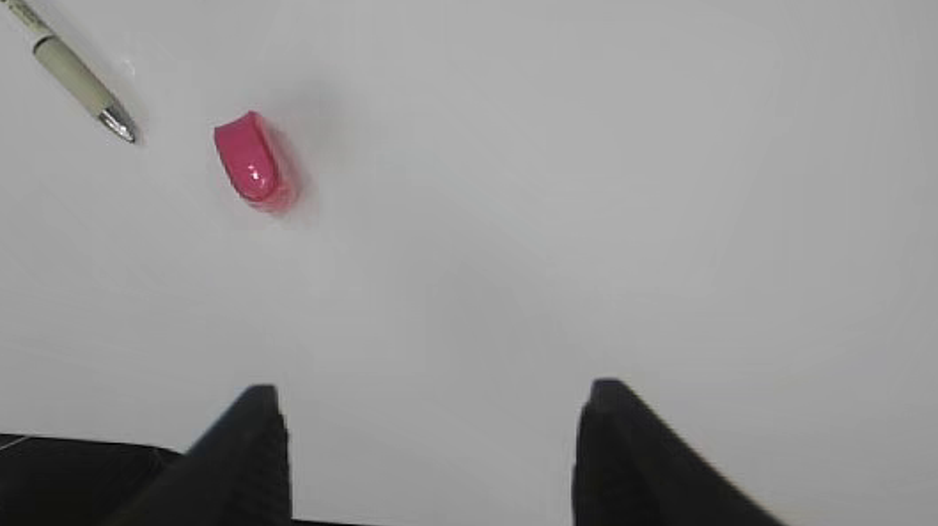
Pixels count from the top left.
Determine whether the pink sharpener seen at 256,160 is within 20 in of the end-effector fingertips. yes
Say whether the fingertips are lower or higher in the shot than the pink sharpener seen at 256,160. lower
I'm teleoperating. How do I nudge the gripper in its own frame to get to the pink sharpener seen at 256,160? left: 2.4 in; down: 1.6 in; forward: 8.3 in
